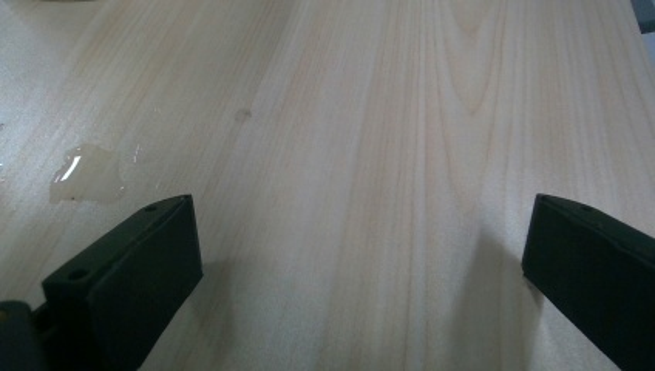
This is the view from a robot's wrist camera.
**Question:** The puddle at 87,181: how wide? A rough figure will do.
**Answer:** My estimate is 0.02 meters.

**Question:** From the camera, how far is the puddle at 87,181? A rough figure will do.
**Answer:** Maybe 0.11 meters.

